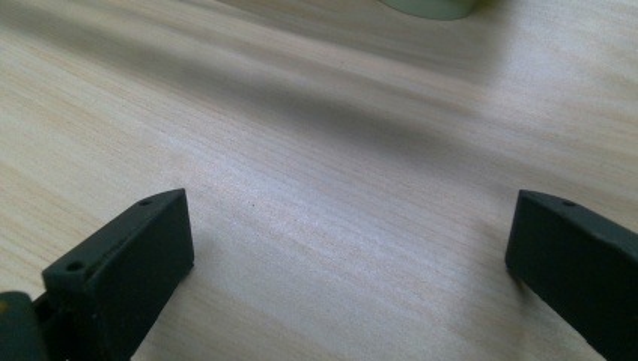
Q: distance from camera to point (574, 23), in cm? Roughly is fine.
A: about 15 cm
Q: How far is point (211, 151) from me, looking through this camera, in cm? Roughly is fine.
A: about 11 cm
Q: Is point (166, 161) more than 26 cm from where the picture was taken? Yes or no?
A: no
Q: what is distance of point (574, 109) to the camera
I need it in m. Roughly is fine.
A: about 0.13 m
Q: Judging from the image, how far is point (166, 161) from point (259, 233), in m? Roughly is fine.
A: about 0.04 m
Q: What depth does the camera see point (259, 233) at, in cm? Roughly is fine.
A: about 10 cm
